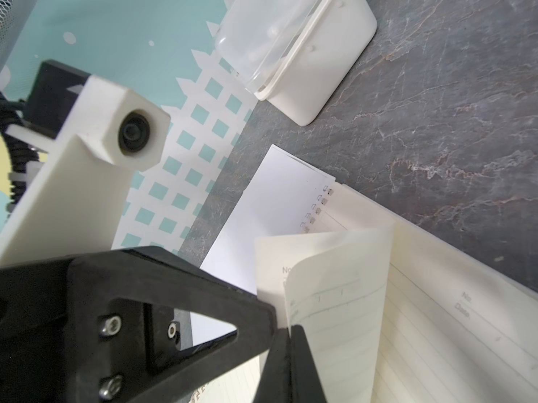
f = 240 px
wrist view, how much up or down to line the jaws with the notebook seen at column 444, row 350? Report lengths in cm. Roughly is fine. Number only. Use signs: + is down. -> 3
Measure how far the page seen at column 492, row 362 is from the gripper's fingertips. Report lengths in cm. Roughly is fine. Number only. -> 9
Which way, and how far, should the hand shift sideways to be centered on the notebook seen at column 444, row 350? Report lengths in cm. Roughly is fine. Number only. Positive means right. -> 8
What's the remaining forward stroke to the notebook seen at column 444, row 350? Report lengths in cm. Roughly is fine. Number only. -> 2
